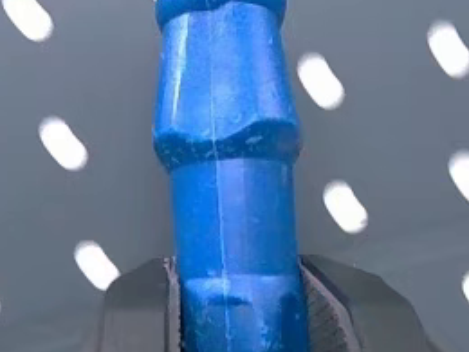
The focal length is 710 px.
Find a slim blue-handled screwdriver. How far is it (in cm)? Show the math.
Pixel: (226, 134)
Opposite edges: (180, 281), (299, 276)
Apparent span = √((299 − 180)² + (281 − 276)²) = 119 px
True span ≈ 1.5 cm
Depth = focal length × true span ÷ apparent span = 710 × 1.5 ÷ 119 = 8.9 cm
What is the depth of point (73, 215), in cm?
13.3
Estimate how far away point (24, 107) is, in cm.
13.0
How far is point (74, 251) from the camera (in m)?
0.134
